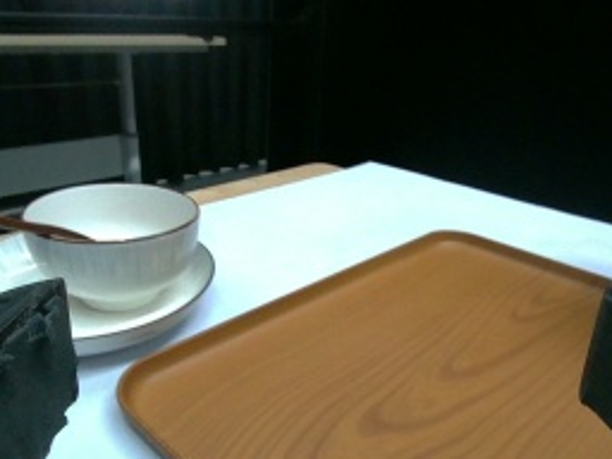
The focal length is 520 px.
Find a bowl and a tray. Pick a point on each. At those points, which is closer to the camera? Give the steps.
Bowl: pixel (115, 271), depth ~ 31.4 cm
Tray: pixel (369, 419), depth ~ 28.0 cm
Depths: 28.0 < 31.4
Answer: tray
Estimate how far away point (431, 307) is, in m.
0.395
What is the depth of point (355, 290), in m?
0.412
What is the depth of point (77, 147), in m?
1.805
